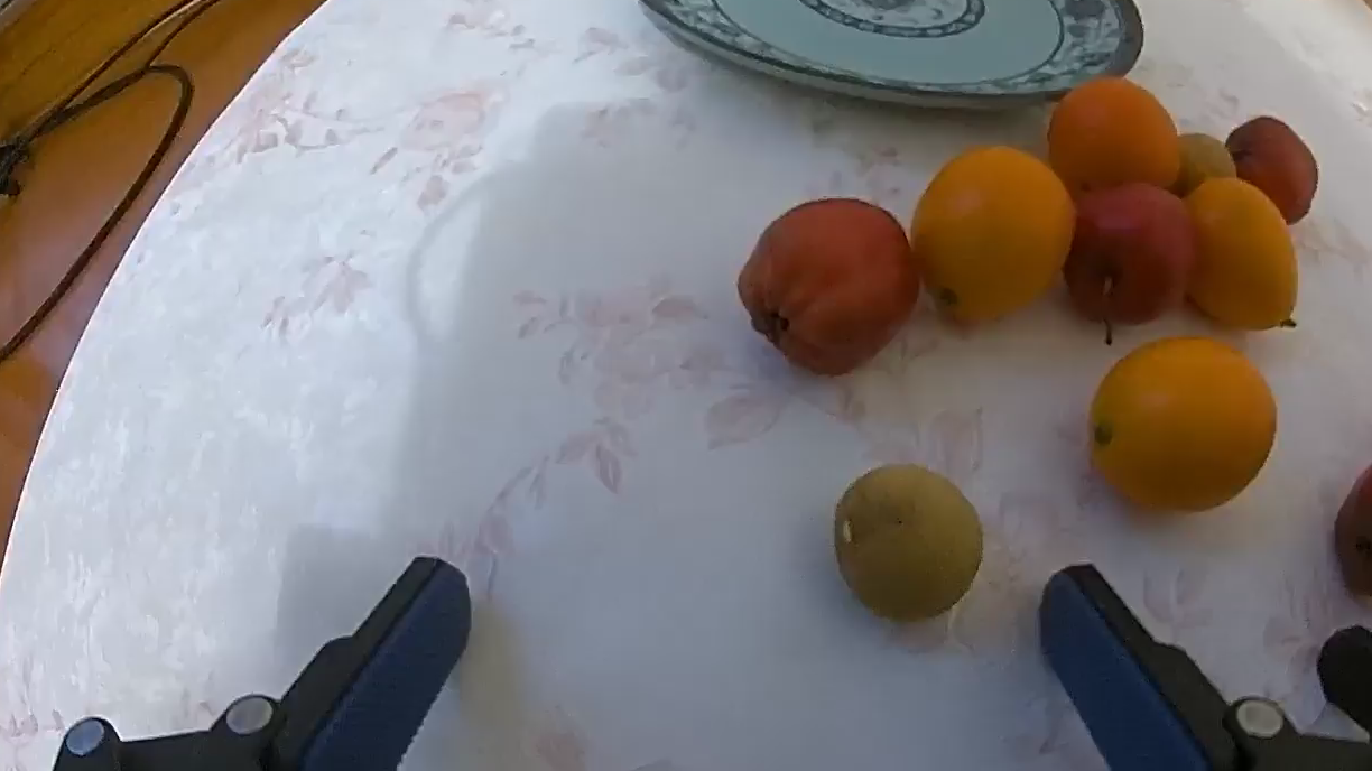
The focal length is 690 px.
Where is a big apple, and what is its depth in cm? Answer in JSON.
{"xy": [828, 286], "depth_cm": 11.6}
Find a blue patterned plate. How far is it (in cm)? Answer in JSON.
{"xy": [1092, 39], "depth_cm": 18.9}
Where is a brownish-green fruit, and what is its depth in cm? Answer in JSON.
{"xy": [909, 544], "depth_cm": 9.9}
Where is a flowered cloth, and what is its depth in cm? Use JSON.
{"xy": [515, 235], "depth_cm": 15.3}
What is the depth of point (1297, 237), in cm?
16.1
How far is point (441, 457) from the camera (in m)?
0.124
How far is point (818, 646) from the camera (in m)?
0.107
